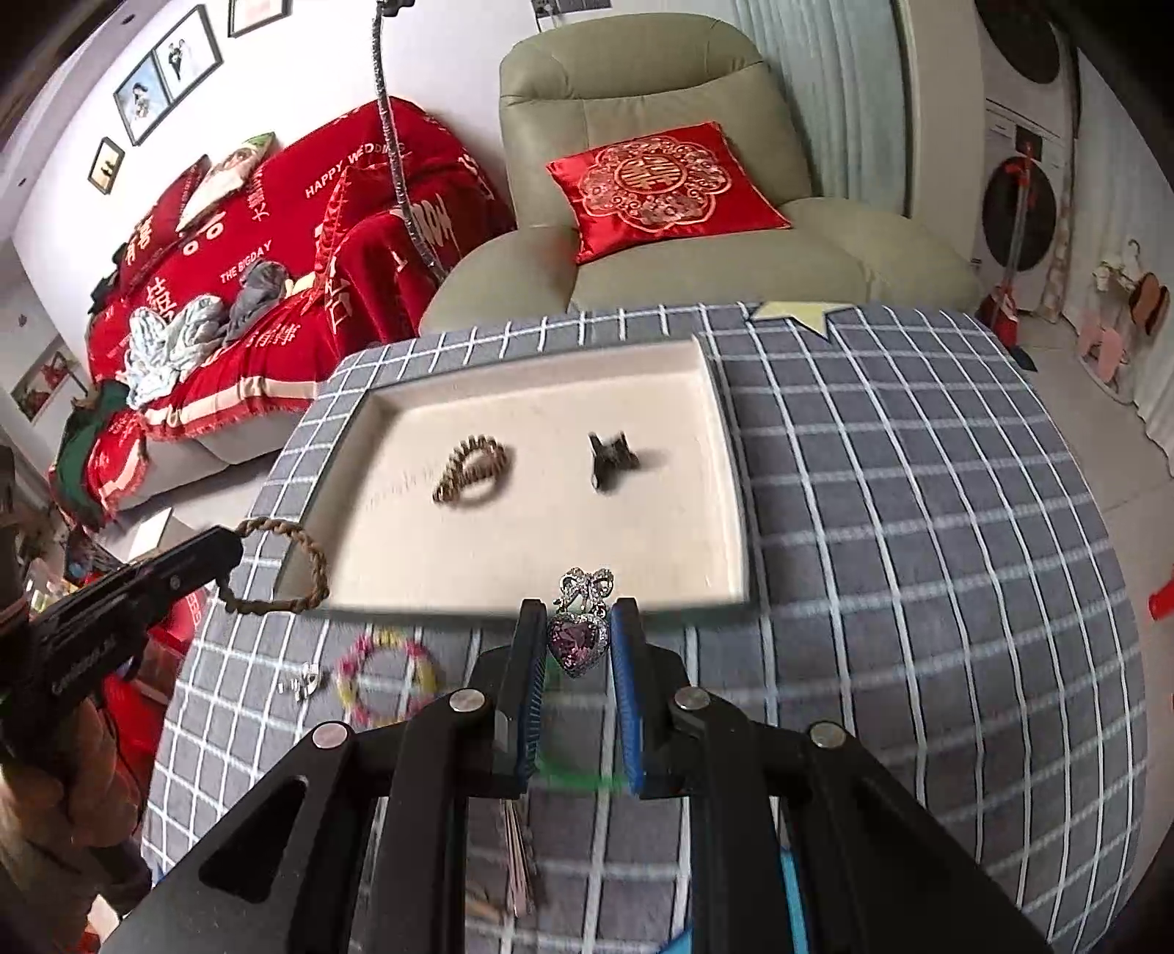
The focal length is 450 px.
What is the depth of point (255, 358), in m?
0.927
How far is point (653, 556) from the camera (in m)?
0.247
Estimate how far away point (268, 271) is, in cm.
112.9
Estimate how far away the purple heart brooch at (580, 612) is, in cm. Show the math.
Physical span ≈ 3.2 cm
Edge pixels: (574, 677), (584, 571)
Span in the image = √((584 − 574)² + (677 − 571)²) = 106 px
Depth = focal length × physical span / span in the image = 450 × 3.2 / 106 = 13.6 cm
